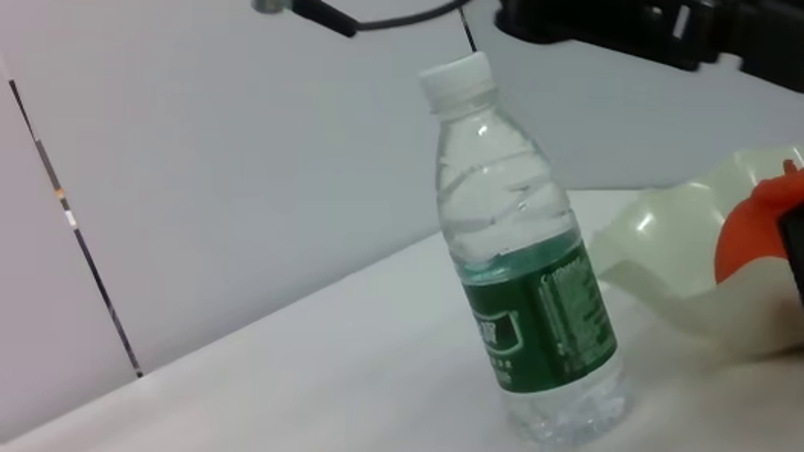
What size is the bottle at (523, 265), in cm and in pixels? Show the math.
Actual size: about 18.3 cm
Edges: (452, 64), (586, 441)
Size in the image = sqrt((586 - 452)^2 + (441 - 64)^2) = 400 px
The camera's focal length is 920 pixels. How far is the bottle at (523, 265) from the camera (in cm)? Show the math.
Distance = focal length * actual size / size in the image = 920 * 18.3 / 400 = 42.1 cm
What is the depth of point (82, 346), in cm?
79.3
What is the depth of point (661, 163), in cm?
79.5
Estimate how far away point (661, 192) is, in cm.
57.4
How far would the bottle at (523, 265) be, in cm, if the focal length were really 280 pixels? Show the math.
Distance = focal length * actual size / size in the image = 280 * 18.3 / 400 = 12.8 cm
